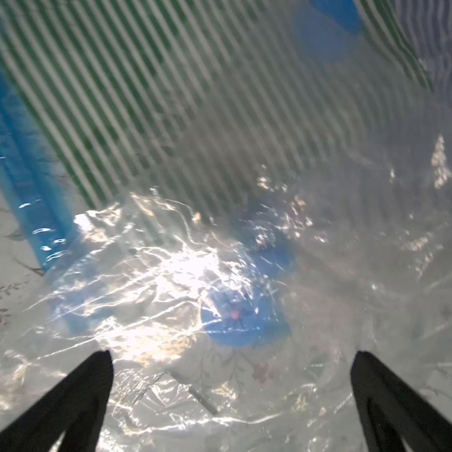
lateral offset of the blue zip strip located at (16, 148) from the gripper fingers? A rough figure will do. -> left by 16 centimeters
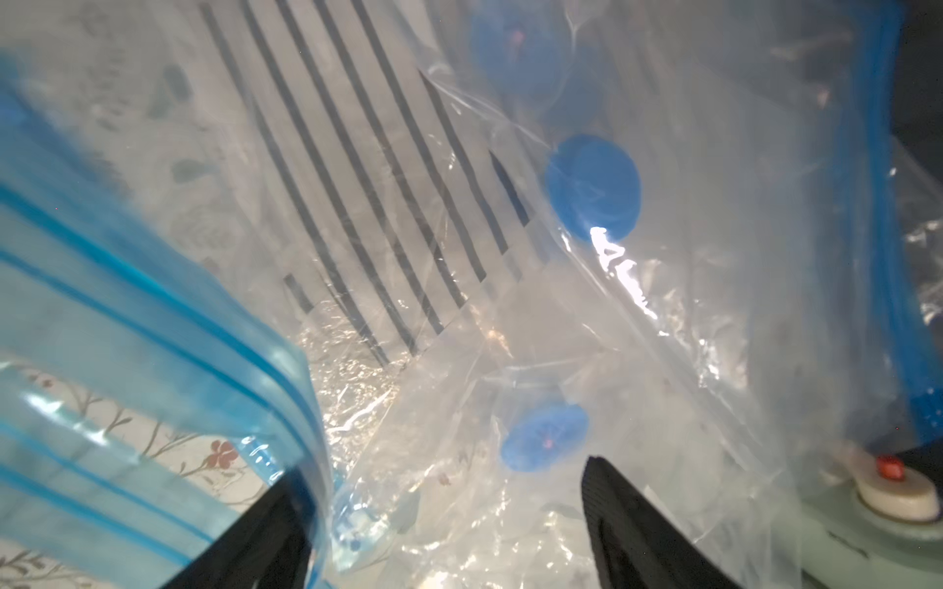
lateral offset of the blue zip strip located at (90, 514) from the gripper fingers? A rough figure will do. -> left by 19 centimeters
